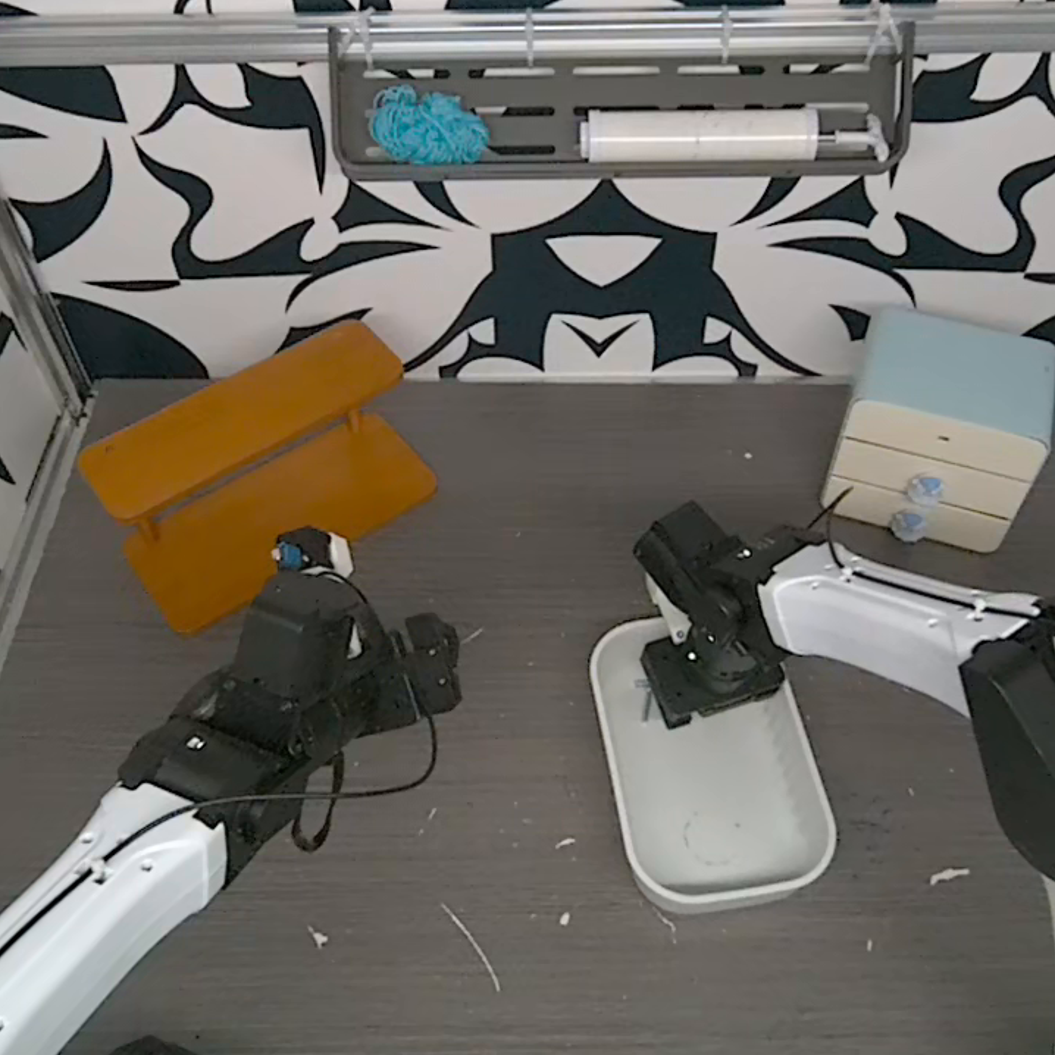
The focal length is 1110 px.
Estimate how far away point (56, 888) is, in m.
0.501
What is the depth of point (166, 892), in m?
0.529
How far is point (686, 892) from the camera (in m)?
0.813
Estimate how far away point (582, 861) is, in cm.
89.2
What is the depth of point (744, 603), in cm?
72.8
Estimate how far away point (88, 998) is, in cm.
49.2
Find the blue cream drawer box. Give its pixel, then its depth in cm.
(945, 426), 98.6 cm
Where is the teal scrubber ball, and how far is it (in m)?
(409, 121), 0.921 m
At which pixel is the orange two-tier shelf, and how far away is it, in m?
(213, 482), 0.961 m
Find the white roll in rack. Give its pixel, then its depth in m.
(604, 135), 0.917 m
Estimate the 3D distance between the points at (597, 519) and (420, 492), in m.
0.180
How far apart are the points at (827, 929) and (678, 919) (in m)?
0.116
